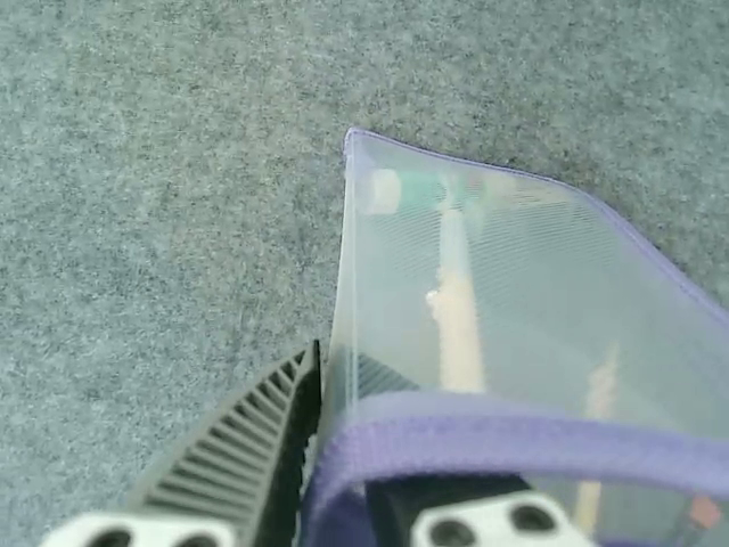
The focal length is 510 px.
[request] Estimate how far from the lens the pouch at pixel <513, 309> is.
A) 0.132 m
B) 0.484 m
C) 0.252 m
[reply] C
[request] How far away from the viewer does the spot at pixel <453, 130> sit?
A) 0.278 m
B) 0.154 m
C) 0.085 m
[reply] A
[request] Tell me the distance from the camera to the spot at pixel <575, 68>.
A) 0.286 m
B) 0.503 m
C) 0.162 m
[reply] A
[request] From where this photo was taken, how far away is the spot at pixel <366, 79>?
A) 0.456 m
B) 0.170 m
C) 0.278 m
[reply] C
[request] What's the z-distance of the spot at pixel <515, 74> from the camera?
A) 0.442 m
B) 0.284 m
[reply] B
